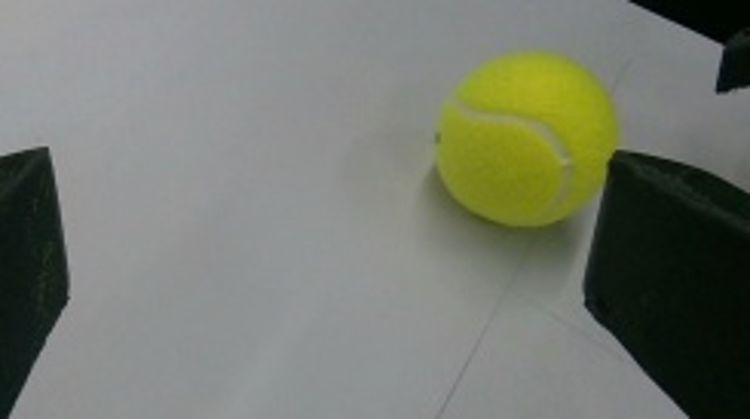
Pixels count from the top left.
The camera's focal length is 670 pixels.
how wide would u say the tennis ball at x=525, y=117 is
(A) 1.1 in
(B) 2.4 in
(B)
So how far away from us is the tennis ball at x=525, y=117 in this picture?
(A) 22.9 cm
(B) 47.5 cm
(A)
